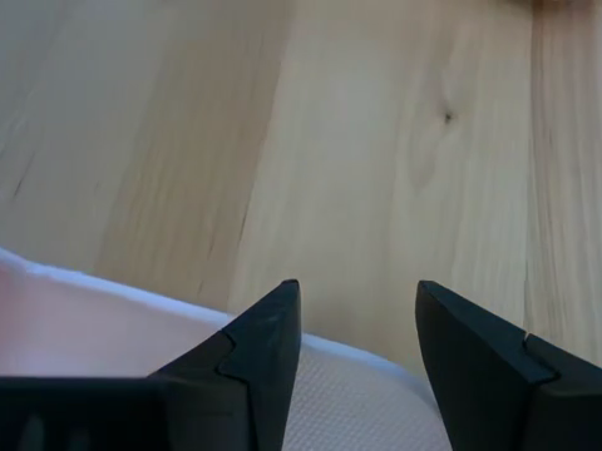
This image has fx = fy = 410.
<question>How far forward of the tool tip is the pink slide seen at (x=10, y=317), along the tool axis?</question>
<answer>1.4 cm.</answer>
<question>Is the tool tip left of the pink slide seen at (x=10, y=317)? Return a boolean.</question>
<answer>False</answer>
